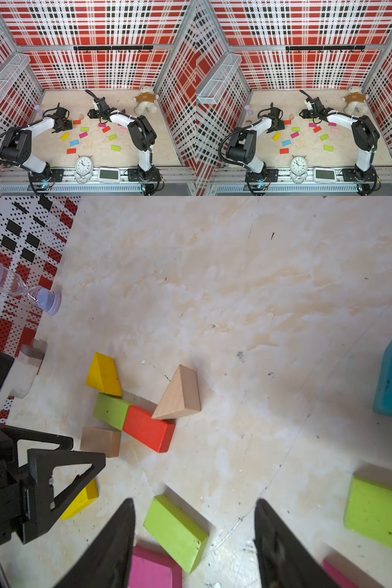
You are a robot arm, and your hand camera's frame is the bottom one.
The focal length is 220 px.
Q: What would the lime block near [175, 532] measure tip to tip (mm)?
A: 61 millimetres
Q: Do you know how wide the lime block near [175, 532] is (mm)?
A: 35 millimetres
